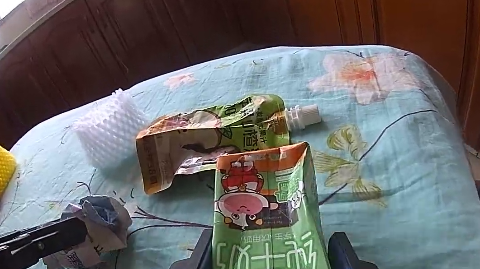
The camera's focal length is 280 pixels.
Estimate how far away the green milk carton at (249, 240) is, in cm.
10.8
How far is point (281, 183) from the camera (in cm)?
12.1
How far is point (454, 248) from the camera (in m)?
0.114
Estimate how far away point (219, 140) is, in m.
0.215
